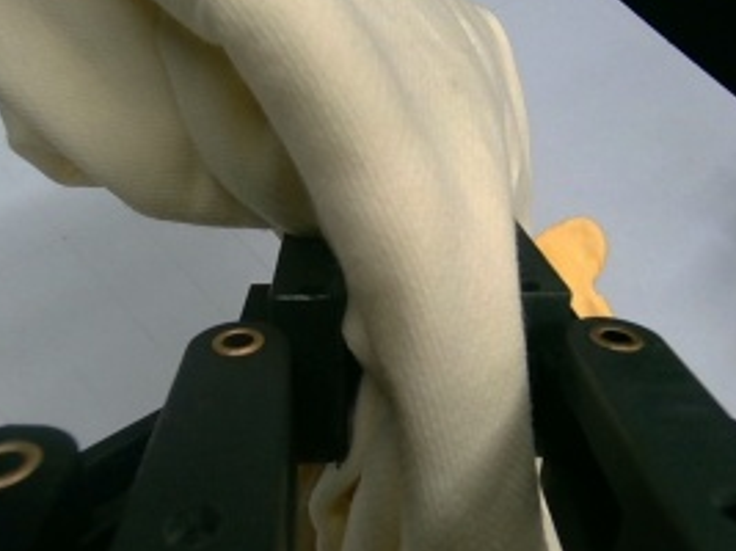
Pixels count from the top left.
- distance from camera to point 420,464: 0.077 m
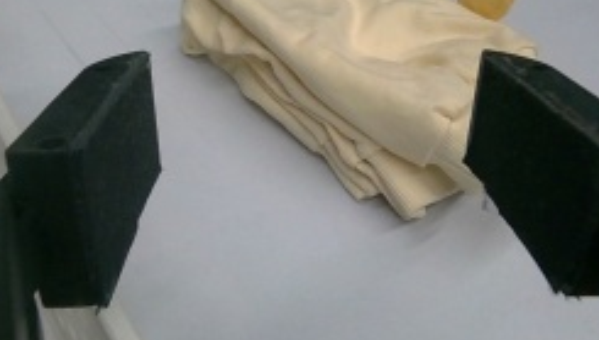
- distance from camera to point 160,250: 0.225 m
